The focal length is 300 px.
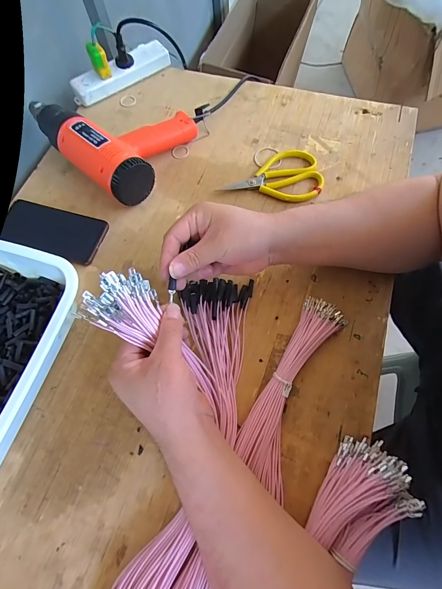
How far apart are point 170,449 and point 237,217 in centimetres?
23.1

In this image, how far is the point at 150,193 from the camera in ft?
1.576

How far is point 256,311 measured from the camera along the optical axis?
410 millimetres

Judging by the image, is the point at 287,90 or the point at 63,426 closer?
the point at 63,426

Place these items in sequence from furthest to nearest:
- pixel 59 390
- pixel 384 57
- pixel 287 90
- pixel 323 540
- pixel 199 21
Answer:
pixel 384 57, pixel 199 21, pixel 287 90, pixel 59 390, pixel 323 540

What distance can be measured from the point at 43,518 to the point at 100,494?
0.063 meters

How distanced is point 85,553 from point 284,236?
15.57 inches

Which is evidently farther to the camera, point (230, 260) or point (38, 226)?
point (38, 226)

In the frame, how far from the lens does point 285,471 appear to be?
338 mm

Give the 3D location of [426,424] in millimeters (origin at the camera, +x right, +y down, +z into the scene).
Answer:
(276, 176, 408)

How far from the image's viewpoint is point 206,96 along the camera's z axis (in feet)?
1.856

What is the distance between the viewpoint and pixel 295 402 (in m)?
0.363

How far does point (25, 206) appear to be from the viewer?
0.473 meters

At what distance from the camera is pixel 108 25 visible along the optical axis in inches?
21.16

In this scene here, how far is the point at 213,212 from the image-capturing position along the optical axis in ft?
1.067

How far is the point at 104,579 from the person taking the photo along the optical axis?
1.005ft

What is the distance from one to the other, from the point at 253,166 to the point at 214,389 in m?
0.360

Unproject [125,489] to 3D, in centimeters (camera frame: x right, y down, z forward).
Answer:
(-10.5, 21.6, 33.5)

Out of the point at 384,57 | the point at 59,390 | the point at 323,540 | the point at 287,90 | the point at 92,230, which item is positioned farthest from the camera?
the point at 384,57

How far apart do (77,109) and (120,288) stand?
48.6cm

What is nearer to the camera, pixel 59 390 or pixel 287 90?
pixel 59 390

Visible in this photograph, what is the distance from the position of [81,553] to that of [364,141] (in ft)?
2.250

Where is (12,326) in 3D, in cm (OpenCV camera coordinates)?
(-26.0, 3.9, 37.7)
